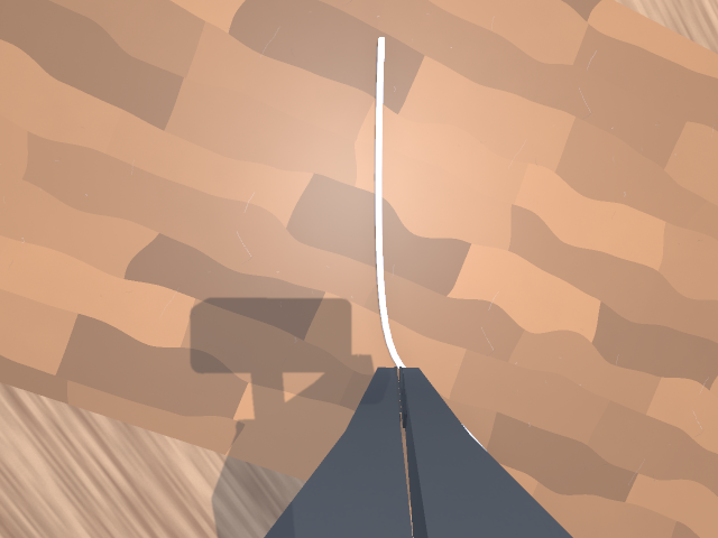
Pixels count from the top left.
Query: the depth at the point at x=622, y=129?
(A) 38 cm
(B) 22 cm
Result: (B)
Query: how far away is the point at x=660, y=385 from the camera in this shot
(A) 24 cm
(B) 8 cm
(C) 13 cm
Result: (A)
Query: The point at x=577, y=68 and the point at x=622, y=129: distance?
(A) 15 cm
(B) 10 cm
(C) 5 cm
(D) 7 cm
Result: (C)
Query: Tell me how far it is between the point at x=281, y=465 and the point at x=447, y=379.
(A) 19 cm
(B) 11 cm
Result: (B)
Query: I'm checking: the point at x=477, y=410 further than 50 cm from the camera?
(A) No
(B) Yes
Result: (A)
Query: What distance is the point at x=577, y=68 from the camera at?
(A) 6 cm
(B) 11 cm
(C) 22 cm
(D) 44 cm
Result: (C)
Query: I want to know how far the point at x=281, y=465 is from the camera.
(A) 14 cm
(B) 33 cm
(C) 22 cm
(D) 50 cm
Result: (C)
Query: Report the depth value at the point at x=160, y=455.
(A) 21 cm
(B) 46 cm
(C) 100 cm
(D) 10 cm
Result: (A)
